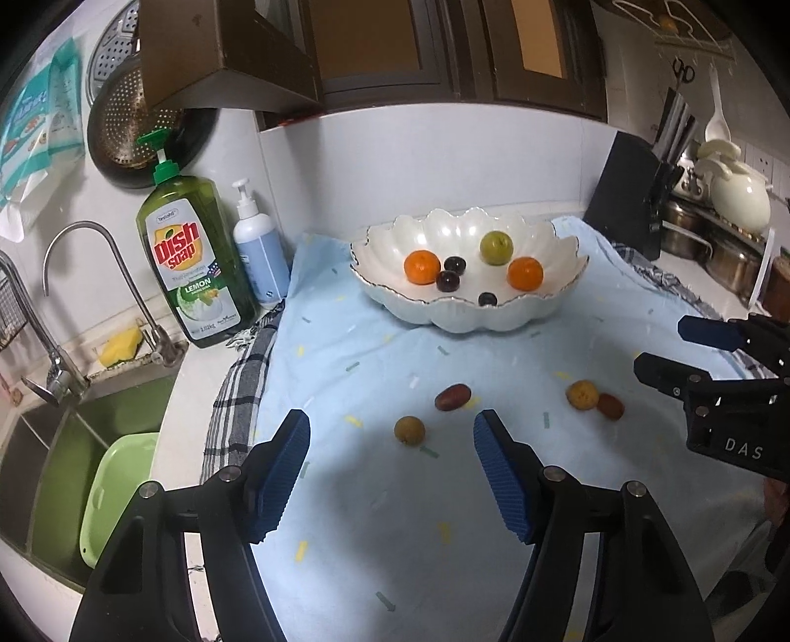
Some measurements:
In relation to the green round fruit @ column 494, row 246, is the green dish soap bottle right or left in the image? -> Left
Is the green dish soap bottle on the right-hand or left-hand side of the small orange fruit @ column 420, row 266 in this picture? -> Left
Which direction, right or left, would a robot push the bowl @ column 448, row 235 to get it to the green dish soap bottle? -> Left
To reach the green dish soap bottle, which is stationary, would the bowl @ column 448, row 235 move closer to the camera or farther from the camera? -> Closer
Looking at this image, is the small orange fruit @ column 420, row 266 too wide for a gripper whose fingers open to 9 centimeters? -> No
